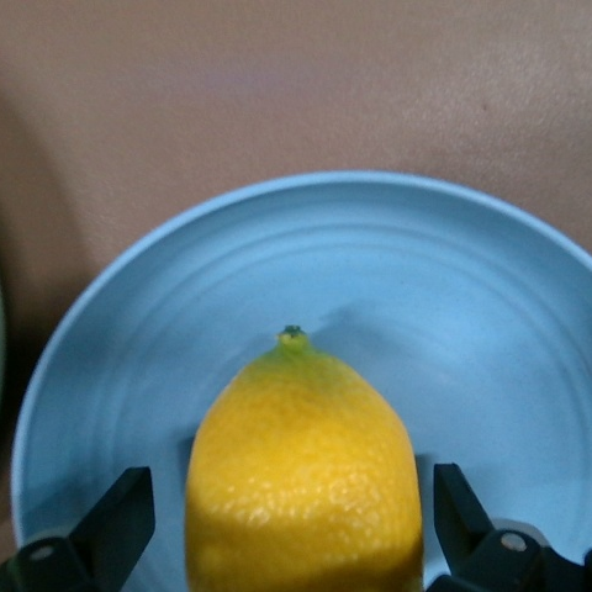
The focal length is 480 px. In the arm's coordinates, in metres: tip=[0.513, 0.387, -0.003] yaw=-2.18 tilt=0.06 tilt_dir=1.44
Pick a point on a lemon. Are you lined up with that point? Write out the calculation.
Lemon: pixel (305, 475)
Where the gripper would land: (294, 471)
Offset right in the picture ≈ 0.010 m
Offset up in the picture ≈ 0.031 m
Picture right, in the arm's axes = (cos(yaw), sin(yaw)) = (cos(-2.18), sin(-2.18)) = (-0.572, -0.820)
Picture up, in the arm's axes = (-sin(yaw), cos(yaw)) = (0.820, -0.572)
Move = offset right × picture right + offset up × picture up = 0.010 × (-0.572, -0.820) + 0.031 × (0.820, -0.572) = (0.020, -0.026) m
Target = tip + move = (0.513, 0.387) + (0.020, -0.026) = (0.533, 0.361) m
Length of the move = √(0.020² + (-0.026)²) = 0.033 m
Lined up (within 0.02 m)? 0.033 ≥ 0.02, so no
